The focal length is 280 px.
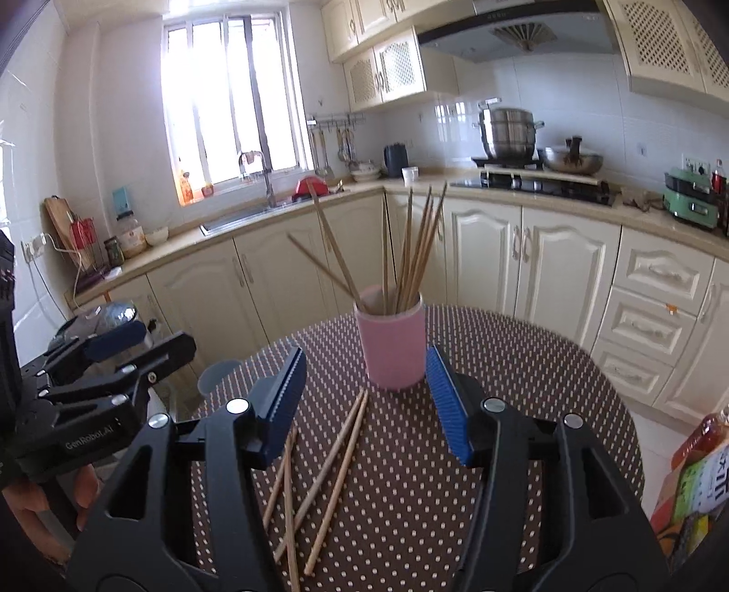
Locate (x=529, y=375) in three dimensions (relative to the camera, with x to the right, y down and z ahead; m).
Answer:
(0.207, 0.120, 0.297)

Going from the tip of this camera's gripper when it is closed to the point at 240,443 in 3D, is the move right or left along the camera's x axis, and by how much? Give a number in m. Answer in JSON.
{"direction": "left", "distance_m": 0.036}

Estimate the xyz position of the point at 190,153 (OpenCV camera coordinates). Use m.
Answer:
(-1.083, -0.791, 1.362)

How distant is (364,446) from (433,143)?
1.959m

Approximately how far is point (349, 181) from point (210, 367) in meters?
1.543

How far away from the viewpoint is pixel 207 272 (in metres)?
1.060

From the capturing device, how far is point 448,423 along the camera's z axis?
0.085m

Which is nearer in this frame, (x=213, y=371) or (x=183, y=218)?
(x=213, y=371)

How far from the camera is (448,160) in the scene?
1.740 m

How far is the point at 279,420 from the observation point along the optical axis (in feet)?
0.260

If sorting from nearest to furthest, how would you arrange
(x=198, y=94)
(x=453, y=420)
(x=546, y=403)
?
(x=453, y=420)
(x=546, y=403)
(x=198, y=94)

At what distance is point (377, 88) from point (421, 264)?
1.745 meters

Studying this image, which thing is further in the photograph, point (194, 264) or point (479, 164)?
point (479, 164)

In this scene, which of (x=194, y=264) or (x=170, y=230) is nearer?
(x=194, y=264)

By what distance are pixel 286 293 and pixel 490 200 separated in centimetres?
101.1

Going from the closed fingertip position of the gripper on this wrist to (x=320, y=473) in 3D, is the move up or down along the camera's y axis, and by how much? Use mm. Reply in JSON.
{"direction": "down", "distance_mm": 154}

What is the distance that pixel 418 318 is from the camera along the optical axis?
0.298m

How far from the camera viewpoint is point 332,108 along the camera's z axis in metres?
1.744

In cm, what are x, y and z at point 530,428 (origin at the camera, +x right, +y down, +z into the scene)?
(4.9, 4.4, 6.4)

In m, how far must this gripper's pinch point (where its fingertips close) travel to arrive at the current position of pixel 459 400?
0.056

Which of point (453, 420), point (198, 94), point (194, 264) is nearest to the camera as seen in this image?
point (453, 420)

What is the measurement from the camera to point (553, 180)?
908 millimetres

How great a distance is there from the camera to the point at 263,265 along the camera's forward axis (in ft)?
3.970

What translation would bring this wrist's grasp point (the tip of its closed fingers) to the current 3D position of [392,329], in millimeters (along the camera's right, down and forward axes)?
(28, 15, 162)

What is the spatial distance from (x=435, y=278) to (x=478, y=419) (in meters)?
1.440

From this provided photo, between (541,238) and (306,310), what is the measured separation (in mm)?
1133

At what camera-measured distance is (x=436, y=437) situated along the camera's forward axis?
0.255m
